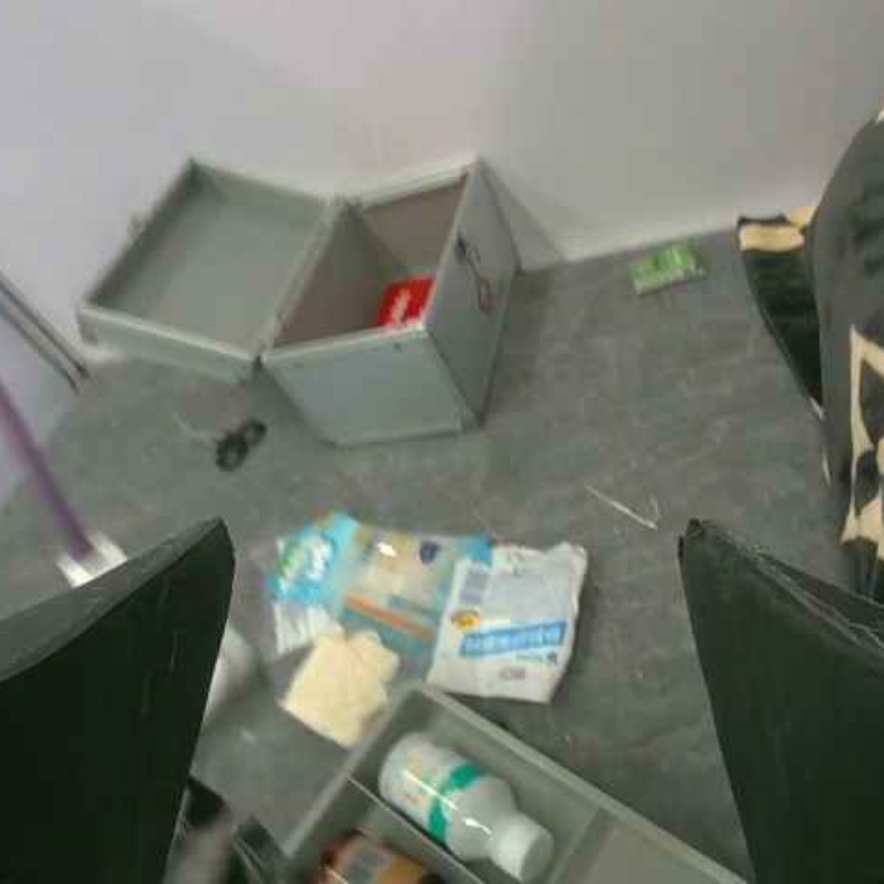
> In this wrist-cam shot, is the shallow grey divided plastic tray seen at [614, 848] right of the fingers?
Yes
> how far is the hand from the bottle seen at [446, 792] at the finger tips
Approx. 334 millimeters
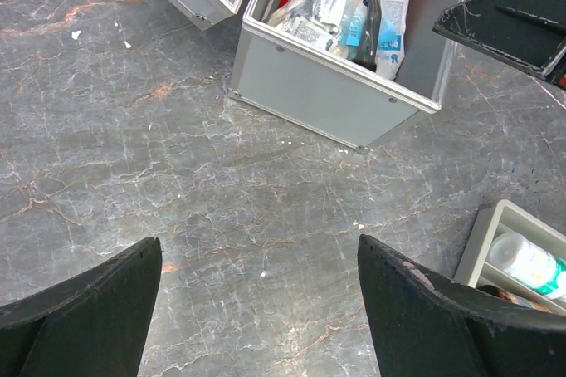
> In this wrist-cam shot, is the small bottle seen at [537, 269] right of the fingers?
Yes
